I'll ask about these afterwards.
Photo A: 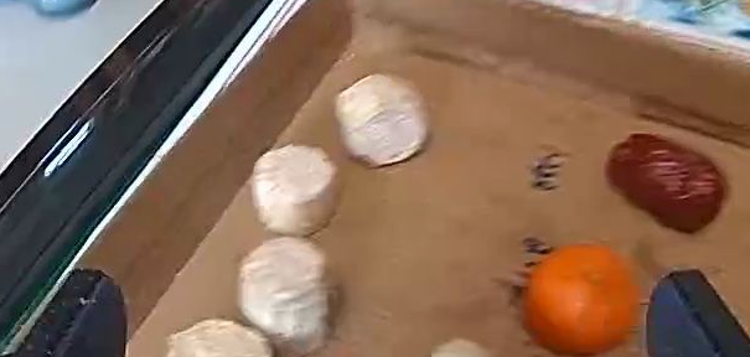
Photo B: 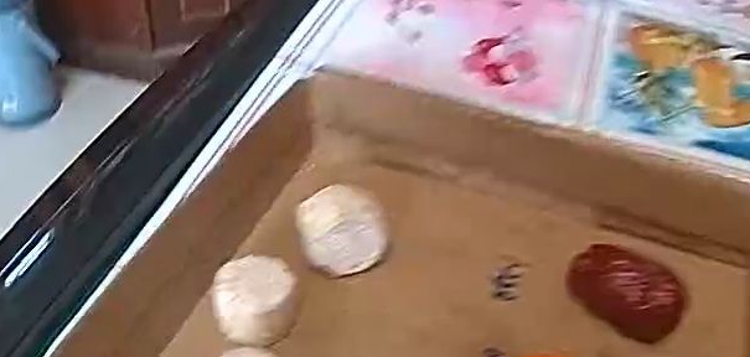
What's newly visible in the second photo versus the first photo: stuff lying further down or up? up
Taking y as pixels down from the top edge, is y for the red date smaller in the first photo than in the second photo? yes
